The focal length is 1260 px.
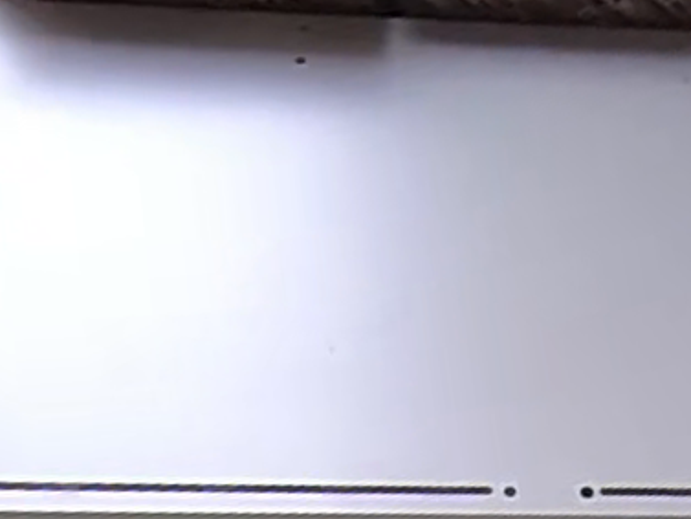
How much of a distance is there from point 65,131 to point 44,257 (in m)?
0.078

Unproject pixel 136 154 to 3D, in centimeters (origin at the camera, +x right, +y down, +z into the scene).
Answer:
(-11.5, -5.8, 72.6)

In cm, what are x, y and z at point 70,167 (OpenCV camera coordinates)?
(-14.8, -5.0, 71.6)

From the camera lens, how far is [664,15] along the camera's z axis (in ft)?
2.523

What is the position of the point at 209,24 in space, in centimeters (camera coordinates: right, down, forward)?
(-8.0, -14.1, 77.8)

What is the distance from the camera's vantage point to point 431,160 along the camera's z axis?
0.730 metres

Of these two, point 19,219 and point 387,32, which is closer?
point 19,219

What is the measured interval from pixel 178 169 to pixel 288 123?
0.222 feet

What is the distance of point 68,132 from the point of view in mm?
726

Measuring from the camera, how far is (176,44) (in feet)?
2.519

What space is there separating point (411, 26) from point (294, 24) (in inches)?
2.80

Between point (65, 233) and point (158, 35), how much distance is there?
14.4 cm

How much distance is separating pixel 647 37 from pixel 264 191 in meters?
0.253

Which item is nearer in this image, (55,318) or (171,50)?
(55,318)

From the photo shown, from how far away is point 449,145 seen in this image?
2.404 ft

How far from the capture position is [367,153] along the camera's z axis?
2.410ft

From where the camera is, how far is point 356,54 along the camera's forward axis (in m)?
0.763

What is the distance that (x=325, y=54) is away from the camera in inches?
30.02

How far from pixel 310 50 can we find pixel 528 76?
131mm

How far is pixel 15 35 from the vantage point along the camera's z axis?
75.8 centimetres
